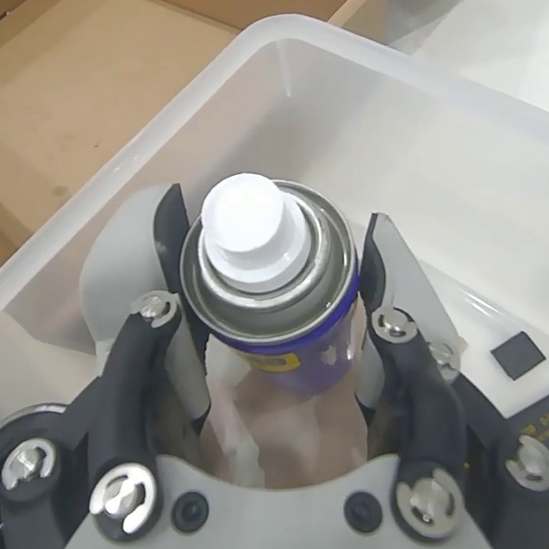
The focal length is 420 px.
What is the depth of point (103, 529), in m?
0.055
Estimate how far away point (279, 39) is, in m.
0.135
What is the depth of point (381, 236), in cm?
11.3
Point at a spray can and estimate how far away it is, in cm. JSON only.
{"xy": [267, 254], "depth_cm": 8.9}
